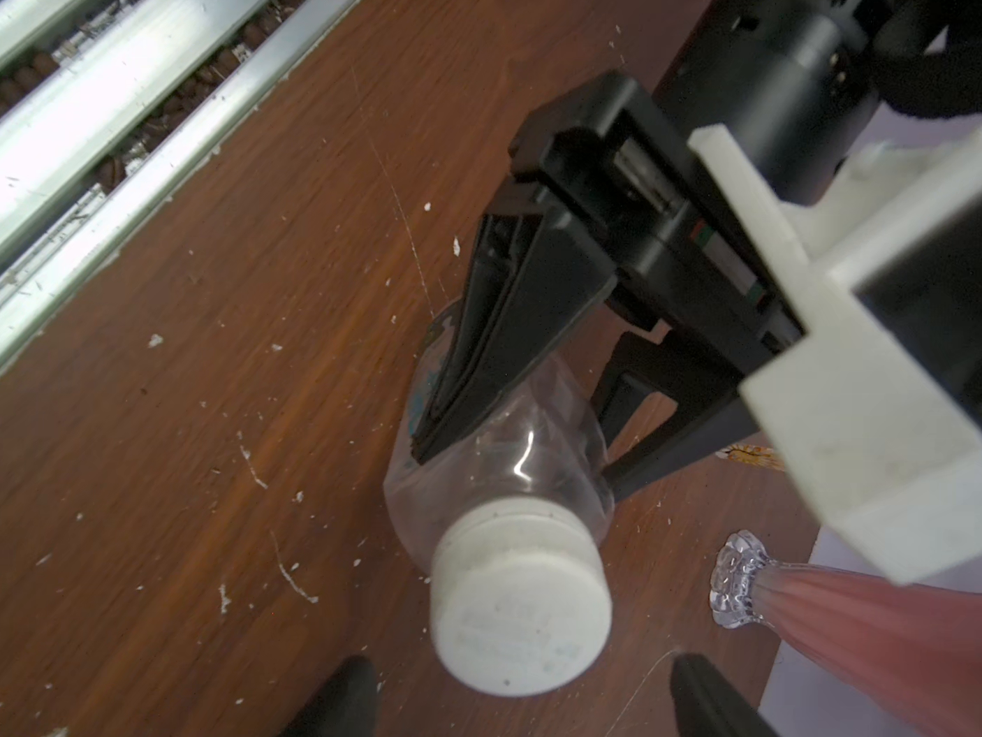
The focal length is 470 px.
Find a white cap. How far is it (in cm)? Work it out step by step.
Position in the image: (522, 603)
Endpoints: (431, 596), (610, 596)
Span in the image = 610 - 431 = 179 px
Physical span ≈ 3.9 cm
Distance from the camera = focal length × physical span / span in the image = 470 × 3.9 / 179 = 10.2 cm
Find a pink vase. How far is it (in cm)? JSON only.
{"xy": [922, 647], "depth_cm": 32.8}
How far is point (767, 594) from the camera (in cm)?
43.2
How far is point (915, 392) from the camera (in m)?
0.064
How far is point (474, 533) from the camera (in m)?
0.107
